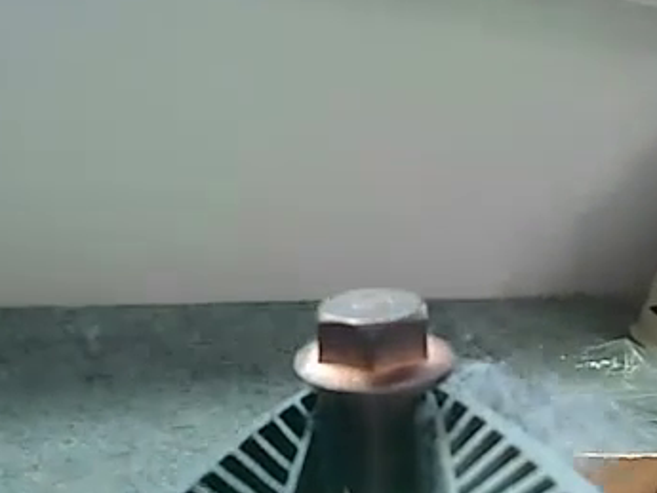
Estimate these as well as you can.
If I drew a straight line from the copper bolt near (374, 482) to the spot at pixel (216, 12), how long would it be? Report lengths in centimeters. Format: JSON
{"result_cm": 38.8}
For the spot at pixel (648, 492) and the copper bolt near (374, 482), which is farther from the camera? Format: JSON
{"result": "spot at pixel (648, 492)"}
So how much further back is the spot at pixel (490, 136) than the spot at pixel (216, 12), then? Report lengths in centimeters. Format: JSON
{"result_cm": 11.0}
